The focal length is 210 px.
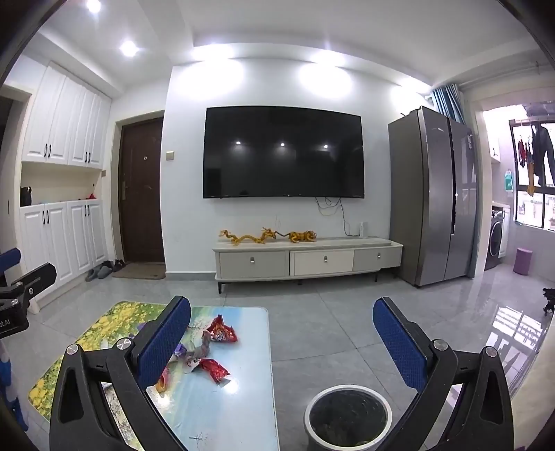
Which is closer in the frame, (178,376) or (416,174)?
(178,376)

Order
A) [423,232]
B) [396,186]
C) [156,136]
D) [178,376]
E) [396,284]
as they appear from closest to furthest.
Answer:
[178,376]
[423,232]
[396,284]
[396,186]
[156,136]

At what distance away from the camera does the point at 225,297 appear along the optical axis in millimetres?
1718

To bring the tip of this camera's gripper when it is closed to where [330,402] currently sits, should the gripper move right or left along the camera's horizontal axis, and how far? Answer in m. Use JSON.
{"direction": "right", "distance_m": 0.153}

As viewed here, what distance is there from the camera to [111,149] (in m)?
2.016

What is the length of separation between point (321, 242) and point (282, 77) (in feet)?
5.811

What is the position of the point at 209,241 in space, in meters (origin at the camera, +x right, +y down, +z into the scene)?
(-0.698, 0.048, 1.997)

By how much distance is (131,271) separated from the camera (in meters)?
2.154

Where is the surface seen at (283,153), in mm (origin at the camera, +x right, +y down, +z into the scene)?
(16, -755, 1864)

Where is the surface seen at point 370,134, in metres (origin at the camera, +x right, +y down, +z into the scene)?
(0.976, -1.116, 2.014)

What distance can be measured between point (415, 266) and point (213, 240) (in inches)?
77.80

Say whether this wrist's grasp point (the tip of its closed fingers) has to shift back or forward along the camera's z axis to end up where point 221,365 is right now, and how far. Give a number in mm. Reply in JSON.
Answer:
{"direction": "forward", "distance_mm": 277}

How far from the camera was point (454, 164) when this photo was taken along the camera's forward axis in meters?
1.523

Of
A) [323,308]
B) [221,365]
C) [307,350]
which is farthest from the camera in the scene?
[323,308]

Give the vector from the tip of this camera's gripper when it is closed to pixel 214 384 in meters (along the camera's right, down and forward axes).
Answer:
(-0.137, 0.265, 0.217)

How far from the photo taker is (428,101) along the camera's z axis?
2.032m

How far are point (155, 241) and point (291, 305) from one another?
2.035m

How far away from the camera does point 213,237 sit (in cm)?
199.3

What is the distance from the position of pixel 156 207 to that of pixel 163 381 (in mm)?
2628

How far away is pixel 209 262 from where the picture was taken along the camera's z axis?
6.682 feet

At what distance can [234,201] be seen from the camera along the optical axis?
1.954m

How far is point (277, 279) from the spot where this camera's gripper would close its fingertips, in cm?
174.2

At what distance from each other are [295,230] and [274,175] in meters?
0.558

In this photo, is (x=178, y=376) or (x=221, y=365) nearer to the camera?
(x=178, y=376)

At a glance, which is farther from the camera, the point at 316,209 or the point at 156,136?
the point at 156,136

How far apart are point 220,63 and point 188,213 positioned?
5.528 feet

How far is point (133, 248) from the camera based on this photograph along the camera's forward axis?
2496 millimetres
